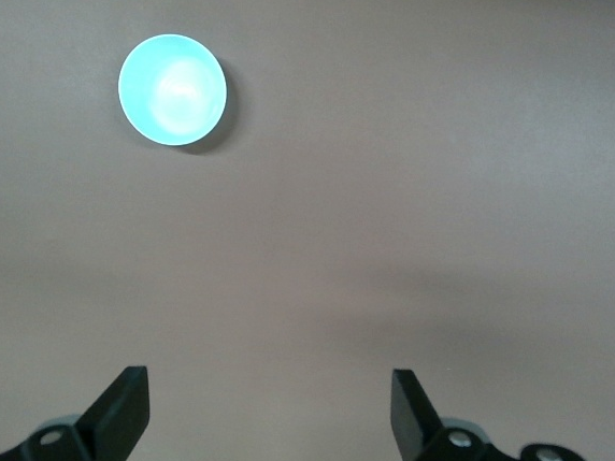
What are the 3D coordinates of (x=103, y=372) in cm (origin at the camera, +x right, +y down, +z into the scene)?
(-27.9, 19.4, 56.2)

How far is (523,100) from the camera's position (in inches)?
20.32

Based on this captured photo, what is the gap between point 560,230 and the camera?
1.798 feet

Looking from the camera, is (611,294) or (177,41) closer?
(177,41)

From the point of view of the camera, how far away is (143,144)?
1.672ft

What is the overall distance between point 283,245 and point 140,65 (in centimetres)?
27.2

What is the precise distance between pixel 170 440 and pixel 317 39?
57.2 centimetres

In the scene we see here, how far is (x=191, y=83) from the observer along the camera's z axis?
1.618ft

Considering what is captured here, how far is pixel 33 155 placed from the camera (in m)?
0.507

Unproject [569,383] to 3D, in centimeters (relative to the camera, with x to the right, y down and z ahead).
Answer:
(36.9, 21.6, 58.9)

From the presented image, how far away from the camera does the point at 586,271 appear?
56.0cm

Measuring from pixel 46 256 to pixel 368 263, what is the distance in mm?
418

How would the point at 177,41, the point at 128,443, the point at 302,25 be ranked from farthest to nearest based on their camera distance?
the point at 302,25, the point at 177,41, the point at 128,443

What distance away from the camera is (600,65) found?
1.679 feet

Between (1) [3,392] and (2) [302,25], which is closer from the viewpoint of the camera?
(2) [302,25]

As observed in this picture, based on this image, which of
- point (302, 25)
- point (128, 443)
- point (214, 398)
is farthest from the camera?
point (214, 398)

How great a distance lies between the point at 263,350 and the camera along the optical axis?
1.851ft

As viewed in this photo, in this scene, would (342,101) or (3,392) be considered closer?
(342,101)

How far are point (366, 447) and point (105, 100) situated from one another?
1.909 ft

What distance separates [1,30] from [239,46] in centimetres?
28.0

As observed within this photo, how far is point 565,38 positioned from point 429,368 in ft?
1.491

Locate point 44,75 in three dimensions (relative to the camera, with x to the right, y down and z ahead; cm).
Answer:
(-31.7, -18.7, 49.1)

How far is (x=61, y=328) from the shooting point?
548mm
